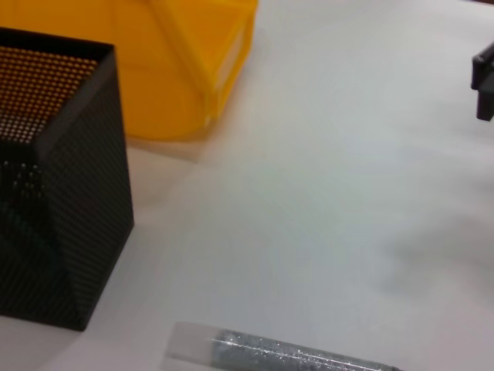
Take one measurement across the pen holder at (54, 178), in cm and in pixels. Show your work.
Physical size ≈ 12.8 cm
Opposite edges: (66, 38), (66, 328)
Apparent size = 328 - 38 = 290 px
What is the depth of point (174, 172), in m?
0.306
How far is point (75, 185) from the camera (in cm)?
18.0
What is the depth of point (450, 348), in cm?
22.8
